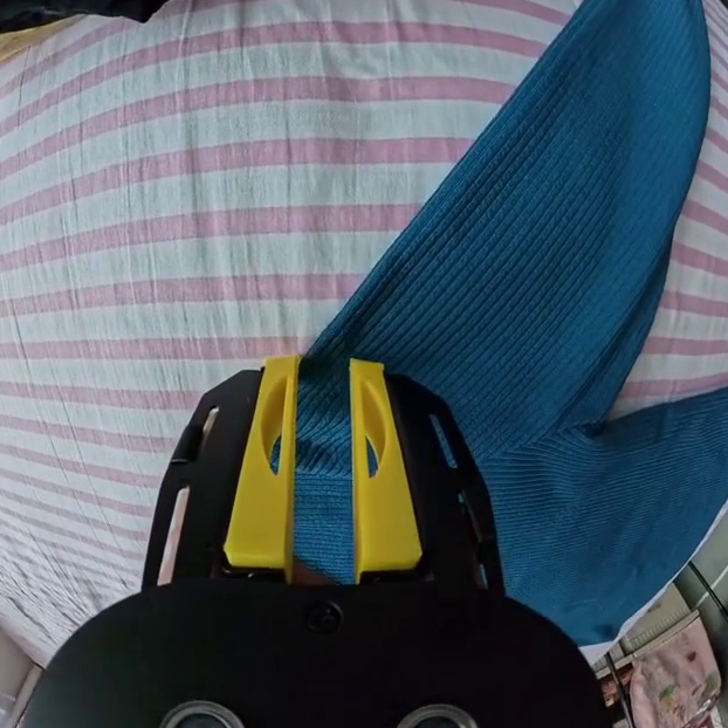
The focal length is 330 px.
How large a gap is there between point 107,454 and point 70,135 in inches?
10.52

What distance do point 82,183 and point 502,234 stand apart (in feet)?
0.93

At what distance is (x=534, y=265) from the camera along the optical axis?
0.19 meters

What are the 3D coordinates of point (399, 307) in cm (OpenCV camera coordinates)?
(2.2, -3.4, 19.5)

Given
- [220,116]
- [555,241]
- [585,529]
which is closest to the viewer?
[220,116]

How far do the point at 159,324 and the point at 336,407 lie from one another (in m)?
0.13

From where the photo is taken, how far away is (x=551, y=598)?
1.167 feet

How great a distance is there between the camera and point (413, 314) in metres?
0.20

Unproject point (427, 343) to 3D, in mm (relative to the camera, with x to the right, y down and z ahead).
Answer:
(40, -13, 204)

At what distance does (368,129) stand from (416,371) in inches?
5.93

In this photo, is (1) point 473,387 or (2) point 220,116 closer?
(2) point 220,116

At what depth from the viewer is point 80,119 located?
13.3cm

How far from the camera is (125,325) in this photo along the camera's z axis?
0.19 metres

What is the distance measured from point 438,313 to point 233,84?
18.9cm

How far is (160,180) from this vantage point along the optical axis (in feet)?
0.53

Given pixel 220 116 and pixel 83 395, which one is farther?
pixel 83 395

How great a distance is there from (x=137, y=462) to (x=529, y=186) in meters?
0.36

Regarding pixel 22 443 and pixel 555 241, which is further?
pixel 22 443

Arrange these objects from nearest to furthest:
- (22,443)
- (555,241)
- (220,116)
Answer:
1. (220,116)
2. (555,241)
3. (22,443)

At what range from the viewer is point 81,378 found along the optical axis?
0.20 m

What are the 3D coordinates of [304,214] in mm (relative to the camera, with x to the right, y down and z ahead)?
(-33, -88, 180)

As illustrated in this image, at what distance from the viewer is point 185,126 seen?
151 mm

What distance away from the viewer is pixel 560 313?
0.20 metres
